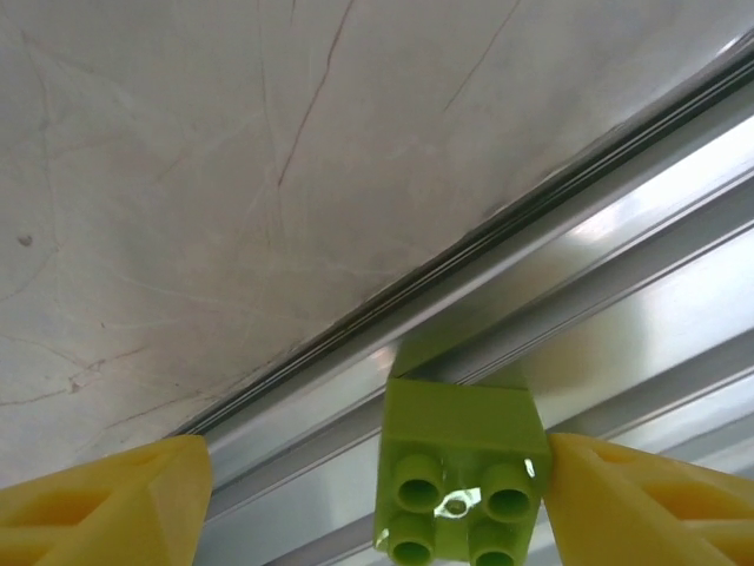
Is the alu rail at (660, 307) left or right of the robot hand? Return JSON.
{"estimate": "right"}

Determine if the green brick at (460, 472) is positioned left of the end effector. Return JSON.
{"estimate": false}

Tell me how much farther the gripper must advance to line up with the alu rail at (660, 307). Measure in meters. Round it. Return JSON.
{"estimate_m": 0.01}

